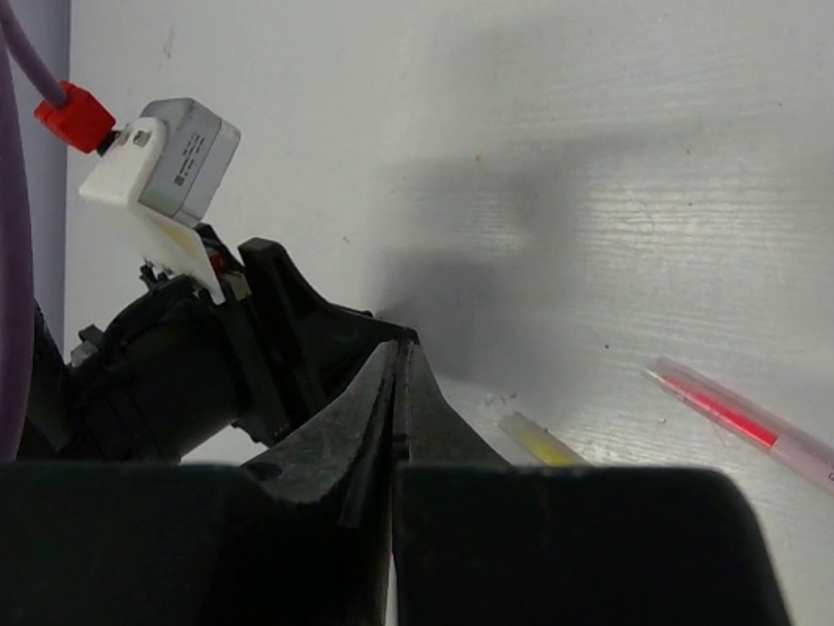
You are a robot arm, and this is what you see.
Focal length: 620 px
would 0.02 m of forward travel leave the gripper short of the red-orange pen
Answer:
no
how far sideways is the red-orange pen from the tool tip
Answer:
0.141 m right
